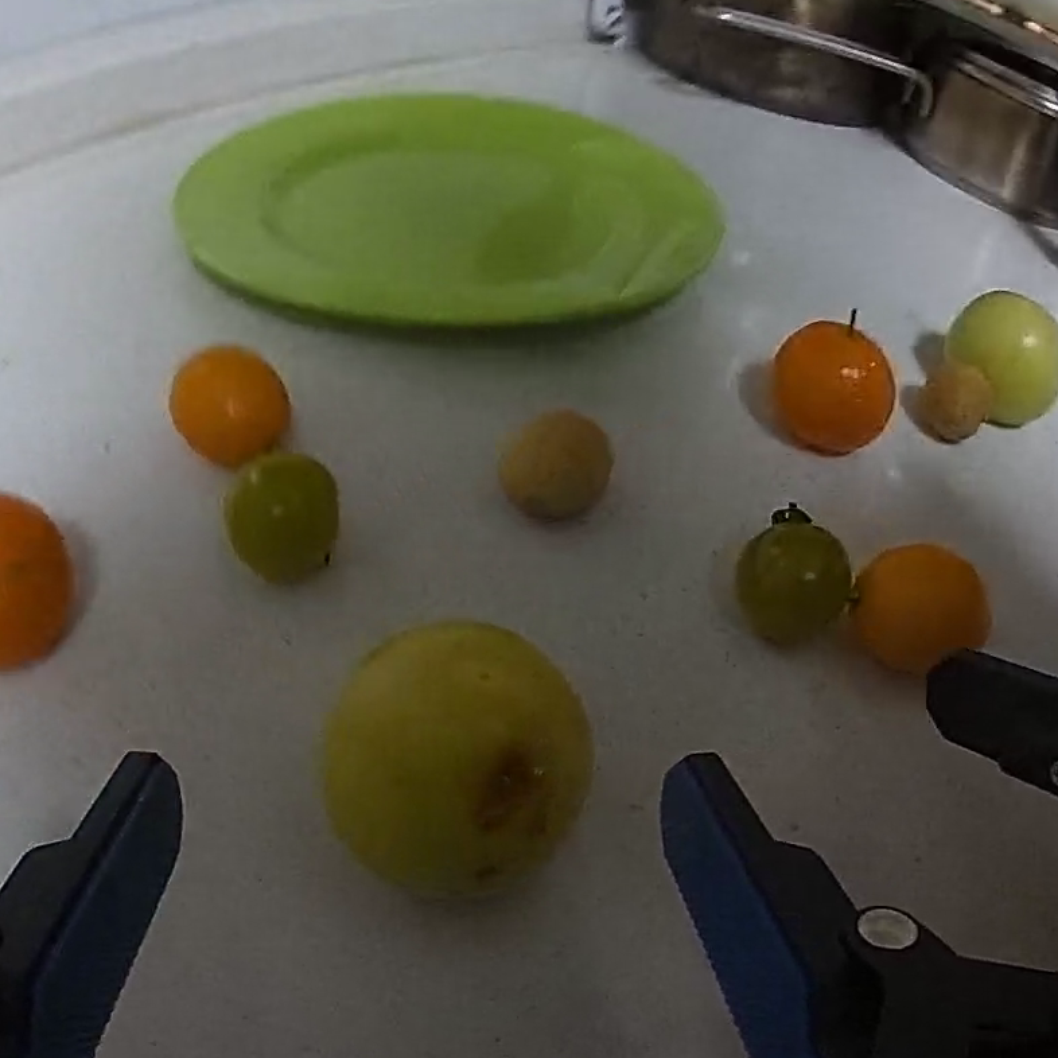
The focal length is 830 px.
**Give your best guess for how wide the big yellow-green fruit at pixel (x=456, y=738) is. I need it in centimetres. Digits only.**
4.3

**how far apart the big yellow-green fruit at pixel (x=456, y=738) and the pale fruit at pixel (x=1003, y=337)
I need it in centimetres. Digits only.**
24.7

